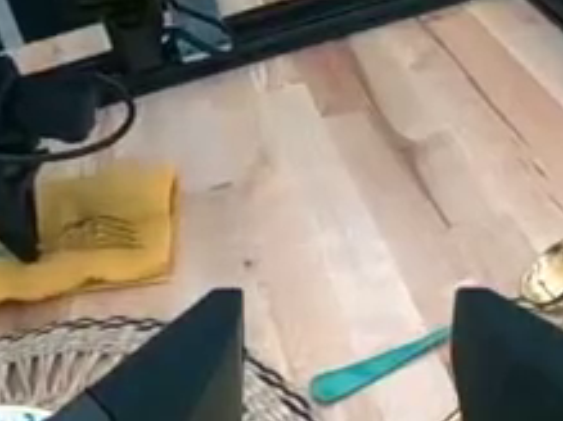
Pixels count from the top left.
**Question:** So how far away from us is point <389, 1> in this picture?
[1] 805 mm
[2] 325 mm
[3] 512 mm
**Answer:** [1]

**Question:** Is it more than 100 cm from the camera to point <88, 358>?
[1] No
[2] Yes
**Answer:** [1]

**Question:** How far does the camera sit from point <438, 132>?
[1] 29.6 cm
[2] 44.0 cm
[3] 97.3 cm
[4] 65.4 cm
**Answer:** [4]

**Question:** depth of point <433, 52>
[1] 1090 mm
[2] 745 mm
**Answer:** [2]

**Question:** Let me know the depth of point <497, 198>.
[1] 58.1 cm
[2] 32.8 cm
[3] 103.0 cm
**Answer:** [1]

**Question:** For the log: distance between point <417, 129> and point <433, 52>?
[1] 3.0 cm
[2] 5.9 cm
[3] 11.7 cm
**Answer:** [3]

